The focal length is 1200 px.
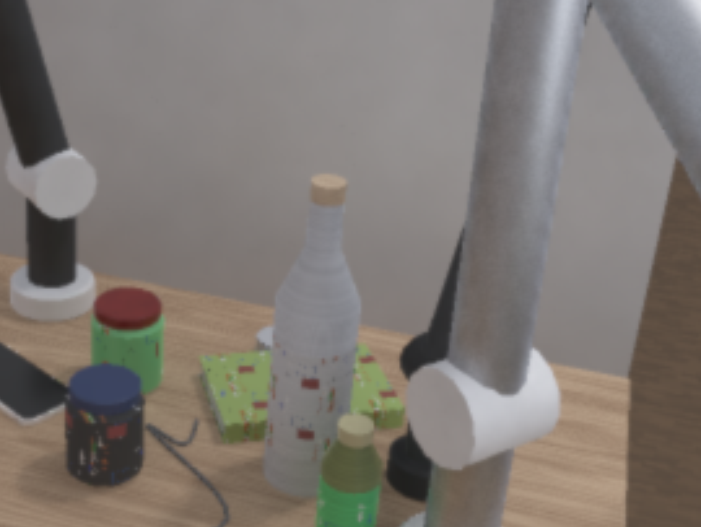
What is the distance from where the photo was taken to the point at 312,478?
1111 millimetres

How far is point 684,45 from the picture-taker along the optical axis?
24.72 inches

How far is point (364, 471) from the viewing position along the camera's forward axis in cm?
100.5

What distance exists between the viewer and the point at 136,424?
1083 mm

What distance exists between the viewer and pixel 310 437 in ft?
3.572

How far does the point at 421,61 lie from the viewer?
4.651 ft

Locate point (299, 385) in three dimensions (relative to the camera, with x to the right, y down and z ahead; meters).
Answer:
(-0.045, 0.107, 1.066)

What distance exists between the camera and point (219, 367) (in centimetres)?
125.8

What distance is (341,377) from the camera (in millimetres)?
1072

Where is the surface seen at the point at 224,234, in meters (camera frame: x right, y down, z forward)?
(-0.166, -0.037, 1.577)
